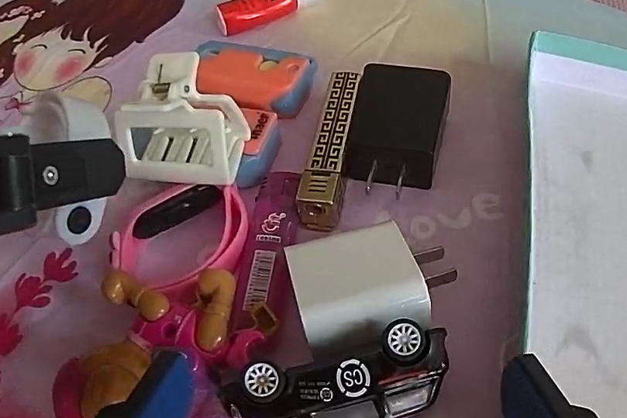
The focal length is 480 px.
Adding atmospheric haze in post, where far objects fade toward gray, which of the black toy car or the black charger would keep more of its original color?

The black toy car

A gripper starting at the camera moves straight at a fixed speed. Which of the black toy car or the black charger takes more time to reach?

The black charger

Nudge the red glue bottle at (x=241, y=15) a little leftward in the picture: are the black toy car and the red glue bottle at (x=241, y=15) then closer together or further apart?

Further apart

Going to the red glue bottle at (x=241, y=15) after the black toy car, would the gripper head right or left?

Left

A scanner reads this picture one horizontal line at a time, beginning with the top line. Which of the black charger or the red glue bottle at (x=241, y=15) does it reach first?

The red glue bottle

